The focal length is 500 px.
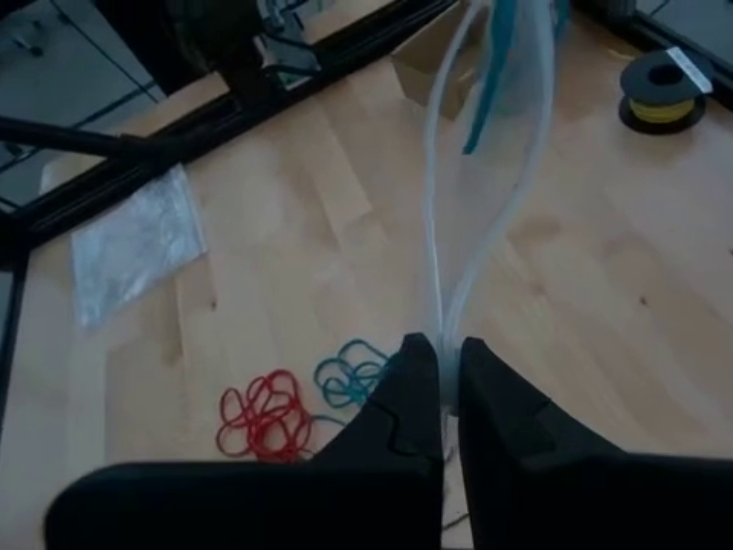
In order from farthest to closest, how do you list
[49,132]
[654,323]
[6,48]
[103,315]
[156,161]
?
[6,48], [156,161], [49,132], [103,315], [654,323]

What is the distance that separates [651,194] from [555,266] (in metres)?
0.096

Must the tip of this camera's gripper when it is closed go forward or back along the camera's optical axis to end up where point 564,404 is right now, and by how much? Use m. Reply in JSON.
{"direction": "forward", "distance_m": 0.208}

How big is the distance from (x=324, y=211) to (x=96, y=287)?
271 mm

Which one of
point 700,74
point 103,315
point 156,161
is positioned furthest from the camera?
point 156,161

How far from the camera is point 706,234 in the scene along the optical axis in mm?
342

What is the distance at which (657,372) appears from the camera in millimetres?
306

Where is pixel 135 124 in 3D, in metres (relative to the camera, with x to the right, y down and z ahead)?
(-0.332, -0.216, 0.725)

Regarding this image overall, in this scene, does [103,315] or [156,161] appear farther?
[156,161]

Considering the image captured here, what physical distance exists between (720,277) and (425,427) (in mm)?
347

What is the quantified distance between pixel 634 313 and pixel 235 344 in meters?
0.321

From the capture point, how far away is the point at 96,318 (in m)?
0.528

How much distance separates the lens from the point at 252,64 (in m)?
0.588

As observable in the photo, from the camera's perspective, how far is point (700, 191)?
0.362m

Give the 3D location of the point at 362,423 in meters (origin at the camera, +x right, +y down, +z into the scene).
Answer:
(0.000, 0.020, 0.067)

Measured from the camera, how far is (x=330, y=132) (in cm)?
56.4

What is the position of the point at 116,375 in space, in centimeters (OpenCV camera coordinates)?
(-23.5, 9.4, 47.5)

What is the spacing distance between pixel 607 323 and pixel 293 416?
0.785ft

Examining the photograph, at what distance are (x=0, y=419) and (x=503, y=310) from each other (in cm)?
49.3

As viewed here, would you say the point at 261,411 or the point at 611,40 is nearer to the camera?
the point at 261,411

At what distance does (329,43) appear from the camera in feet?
2.077

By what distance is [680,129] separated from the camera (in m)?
0.395

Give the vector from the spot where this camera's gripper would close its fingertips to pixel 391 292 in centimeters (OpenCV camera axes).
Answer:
(0.5, -0.4, 30.5)

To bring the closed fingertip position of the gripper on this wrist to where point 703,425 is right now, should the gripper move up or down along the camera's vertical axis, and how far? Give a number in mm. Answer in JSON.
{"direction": "down", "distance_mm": 70}

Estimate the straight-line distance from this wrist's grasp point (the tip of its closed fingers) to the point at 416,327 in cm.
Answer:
28.0

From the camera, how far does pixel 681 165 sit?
379mm

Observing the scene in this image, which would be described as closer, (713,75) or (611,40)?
(713,75)
